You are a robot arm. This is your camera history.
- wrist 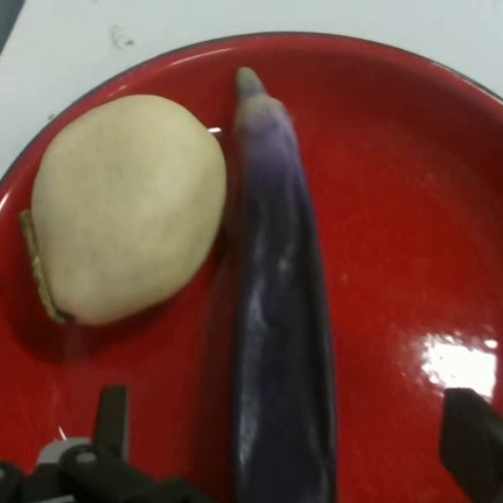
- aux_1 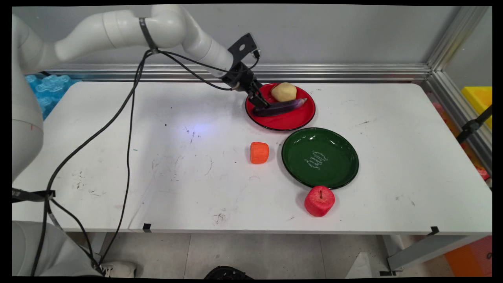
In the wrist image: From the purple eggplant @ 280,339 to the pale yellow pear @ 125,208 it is 0.07 m.
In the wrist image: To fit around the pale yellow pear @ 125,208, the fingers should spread 0.08 m.
